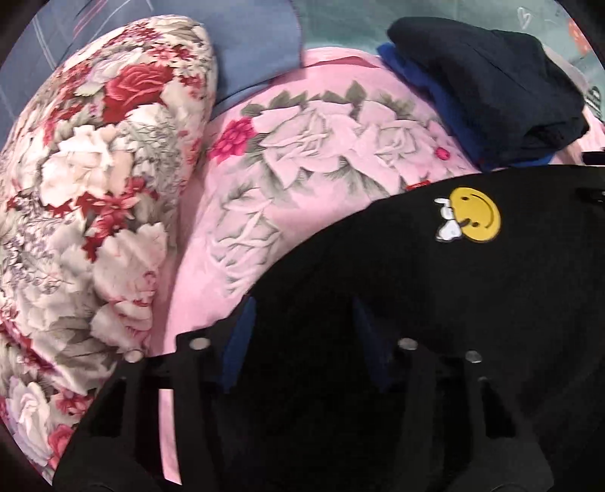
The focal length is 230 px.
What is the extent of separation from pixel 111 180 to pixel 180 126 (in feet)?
0.267

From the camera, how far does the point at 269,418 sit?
3.39 inches

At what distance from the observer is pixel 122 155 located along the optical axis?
0.378 feet

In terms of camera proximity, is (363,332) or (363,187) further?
(363,187)

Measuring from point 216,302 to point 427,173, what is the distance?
0.176m

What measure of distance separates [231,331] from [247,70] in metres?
0.290

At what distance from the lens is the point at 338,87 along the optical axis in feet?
0.695

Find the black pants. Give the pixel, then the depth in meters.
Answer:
(454, 322), 0.094 meters

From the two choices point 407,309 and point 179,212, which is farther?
point 179,212

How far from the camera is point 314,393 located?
0.091m

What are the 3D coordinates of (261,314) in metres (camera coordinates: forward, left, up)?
(0.116, 0.021, -0.038)

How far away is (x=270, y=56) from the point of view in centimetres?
21.3

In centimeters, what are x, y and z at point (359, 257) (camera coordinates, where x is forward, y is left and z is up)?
(12.4, -3.1, -0.9)

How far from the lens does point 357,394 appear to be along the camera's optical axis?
86 mm

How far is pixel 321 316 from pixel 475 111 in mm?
180

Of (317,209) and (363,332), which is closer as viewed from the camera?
(363,332)

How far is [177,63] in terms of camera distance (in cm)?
14.6

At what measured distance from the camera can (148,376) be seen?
56 millimetres
